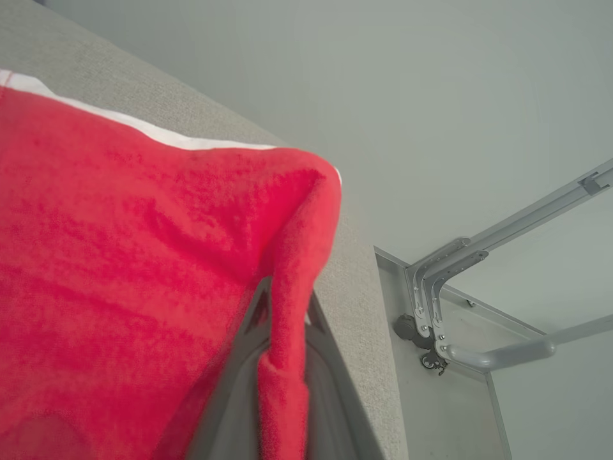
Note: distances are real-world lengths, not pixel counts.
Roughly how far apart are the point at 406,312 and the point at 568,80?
53.5 centimetres

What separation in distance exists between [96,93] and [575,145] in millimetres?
776

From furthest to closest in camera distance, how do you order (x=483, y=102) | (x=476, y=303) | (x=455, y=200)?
(x=476, y=303)
(x=455, y=200)
(x=483, y=102)

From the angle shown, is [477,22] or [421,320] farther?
[421,320]

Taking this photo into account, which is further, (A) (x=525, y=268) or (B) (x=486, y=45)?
(A) (x=525, y=268)

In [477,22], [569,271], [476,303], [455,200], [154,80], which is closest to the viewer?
[154,80]

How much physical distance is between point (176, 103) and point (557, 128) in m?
0.67

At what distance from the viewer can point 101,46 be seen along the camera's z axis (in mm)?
219

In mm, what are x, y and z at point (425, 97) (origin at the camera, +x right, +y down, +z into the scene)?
(198, -221, 564)

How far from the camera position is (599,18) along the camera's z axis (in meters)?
0.48

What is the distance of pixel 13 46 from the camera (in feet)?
0.55

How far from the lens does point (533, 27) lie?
488 mm

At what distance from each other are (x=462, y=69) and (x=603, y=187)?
0.43 m

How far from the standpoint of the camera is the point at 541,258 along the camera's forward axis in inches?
33.25

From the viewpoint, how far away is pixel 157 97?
221mm

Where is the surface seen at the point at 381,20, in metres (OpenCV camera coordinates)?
(0.105, -0.298, 0.479)

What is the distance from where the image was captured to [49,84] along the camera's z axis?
16.7 cm

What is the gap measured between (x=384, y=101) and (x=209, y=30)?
0.988ft

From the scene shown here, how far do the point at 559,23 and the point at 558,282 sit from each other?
694mm

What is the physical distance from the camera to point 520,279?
2.982ft

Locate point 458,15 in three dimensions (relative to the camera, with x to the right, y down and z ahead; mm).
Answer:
(212, -300, 477)

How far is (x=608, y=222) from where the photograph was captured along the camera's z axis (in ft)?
2.46

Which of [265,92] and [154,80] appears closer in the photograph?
[154,80]
